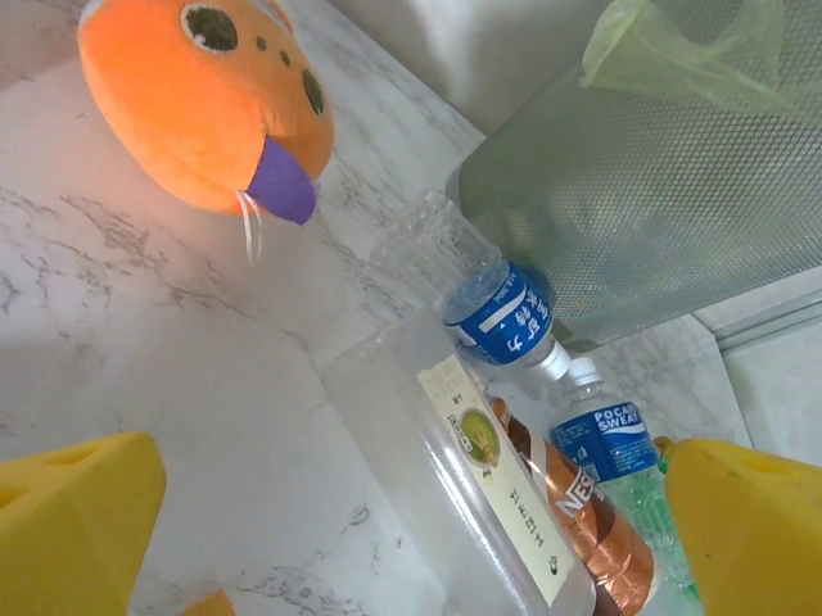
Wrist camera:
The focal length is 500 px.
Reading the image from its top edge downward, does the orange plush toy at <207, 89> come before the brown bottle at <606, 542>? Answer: yes
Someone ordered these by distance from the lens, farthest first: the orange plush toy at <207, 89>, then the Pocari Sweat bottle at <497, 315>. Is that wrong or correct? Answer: wrong
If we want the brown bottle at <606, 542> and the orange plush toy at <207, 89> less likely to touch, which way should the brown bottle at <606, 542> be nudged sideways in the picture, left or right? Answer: right
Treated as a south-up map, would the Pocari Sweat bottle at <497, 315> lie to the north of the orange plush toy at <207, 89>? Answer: yes
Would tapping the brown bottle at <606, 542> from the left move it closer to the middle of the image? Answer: no
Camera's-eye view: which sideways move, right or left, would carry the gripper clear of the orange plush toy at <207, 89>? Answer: right
